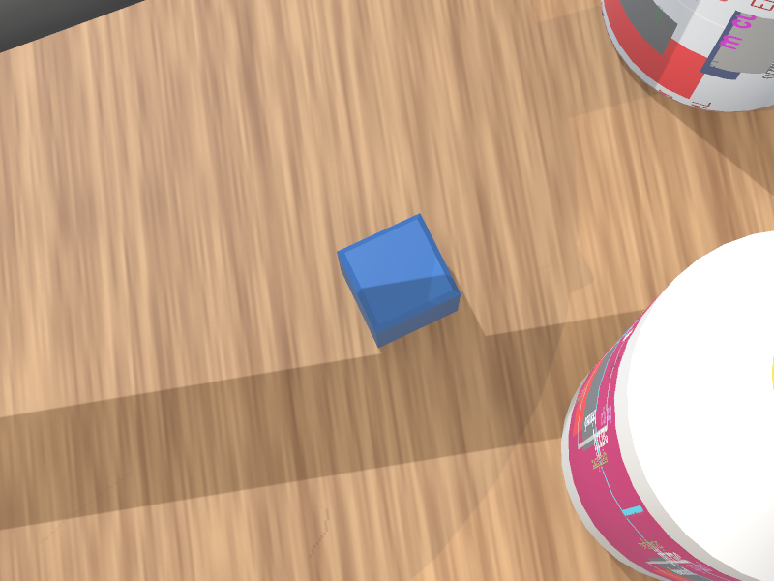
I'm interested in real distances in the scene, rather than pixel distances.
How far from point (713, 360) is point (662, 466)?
2.1 centimetres

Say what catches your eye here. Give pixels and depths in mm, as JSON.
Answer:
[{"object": "cube", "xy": [399, 280], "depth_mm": 297}]

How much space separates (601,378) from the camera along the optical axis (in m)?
0.257

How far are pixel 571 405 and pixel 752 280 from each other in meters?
0.106

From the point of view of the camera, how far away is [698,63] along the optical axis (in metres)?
0.301

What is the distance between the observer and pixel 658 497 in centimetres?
21.2

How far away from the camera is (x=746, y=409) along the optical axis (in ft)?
0.638

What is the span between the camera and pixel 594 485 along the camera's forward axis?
0.873ft

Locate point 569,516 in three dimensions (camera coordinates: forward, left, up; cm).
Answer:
(30.6, -4.5, -5.6)

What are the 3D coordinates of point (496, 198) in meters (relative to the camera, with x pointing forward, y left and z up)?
(0.325, -0.029, 0.024)

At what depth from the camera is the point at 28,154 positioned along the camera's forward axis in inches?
12.97

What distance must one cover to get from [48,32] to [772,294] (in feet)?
0.423

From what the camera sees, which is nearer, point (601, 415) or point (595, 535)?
point (601, 415)

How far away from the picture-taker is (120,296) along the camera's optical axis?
1.051 ft

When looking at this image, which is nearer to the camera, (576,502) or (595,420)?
(595,420)

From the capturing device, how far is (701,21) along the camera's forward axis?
28.2 centimetres

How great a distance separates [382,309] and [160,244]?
67mm

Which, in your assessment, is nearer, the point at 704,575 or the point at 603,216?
the point at 704,575
